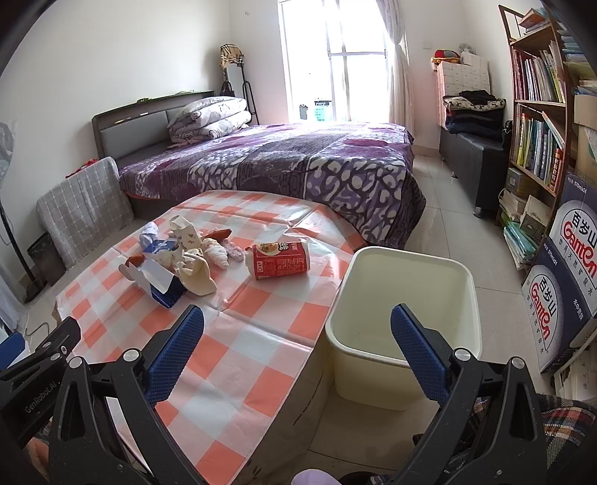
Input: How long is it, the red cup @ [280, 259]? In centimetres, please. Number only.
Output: 10.1
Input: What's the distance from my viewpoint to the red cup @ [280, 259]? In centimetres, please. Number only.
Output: 35.3
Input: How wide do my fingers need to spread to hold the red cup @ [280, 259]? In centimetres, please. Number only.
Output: 5.4
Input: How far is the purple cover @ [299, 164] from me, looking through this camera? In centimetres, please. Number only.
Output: 66.5
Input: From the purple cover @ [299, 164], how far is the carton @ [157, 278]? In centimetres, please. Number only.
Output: 50.3
